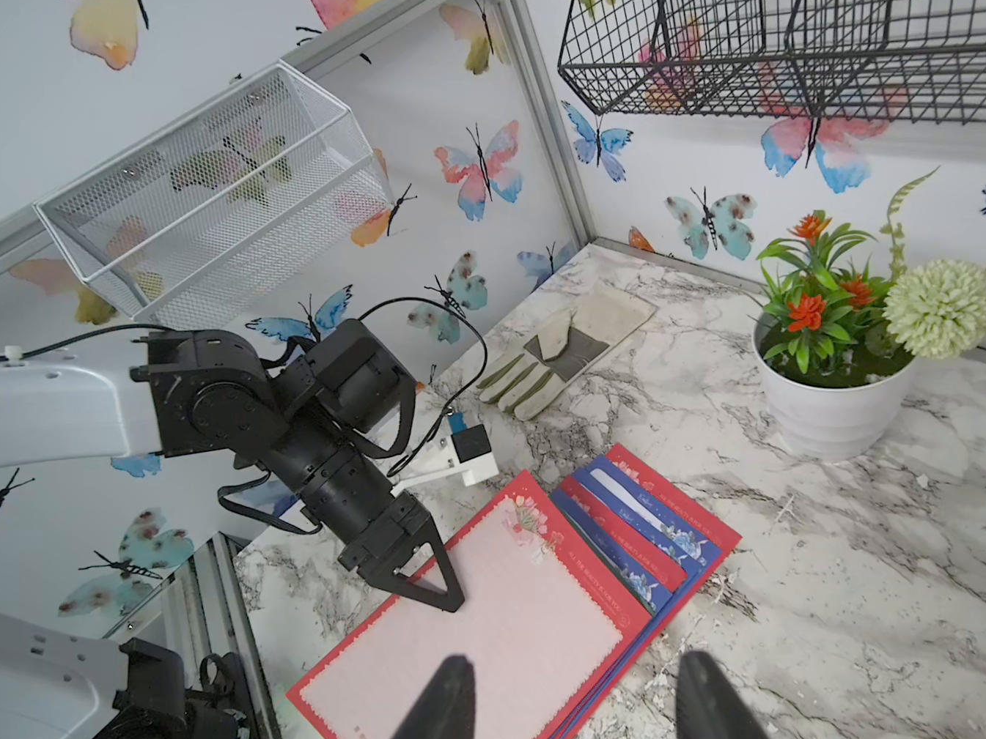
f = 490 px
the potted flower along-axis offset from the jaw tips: 298 millimeters.
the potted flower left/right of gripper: Right.
